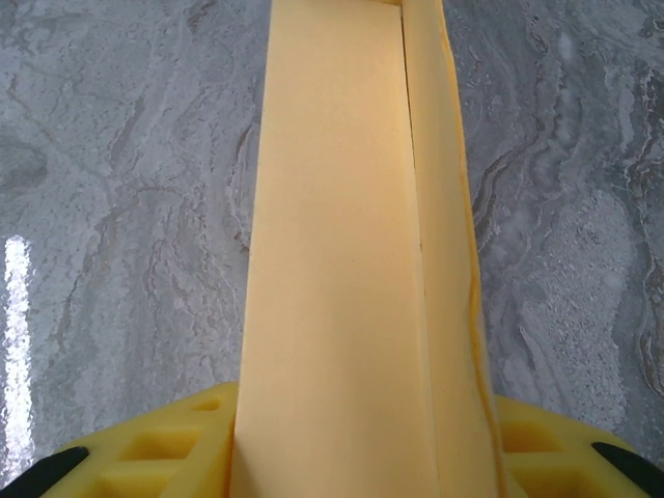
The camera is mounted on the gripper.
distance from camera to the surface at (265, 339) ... 75 millimetres
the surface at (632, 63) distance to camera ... 331 millimetres
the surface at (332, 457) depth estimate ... 68 millimetres
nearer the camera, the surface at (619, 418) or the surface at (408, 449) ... the surface at (408, 449)
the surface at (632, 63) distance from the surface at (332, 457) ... 406 millimetres
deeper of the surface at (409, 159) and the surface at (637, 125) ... the surface at (637, 125)
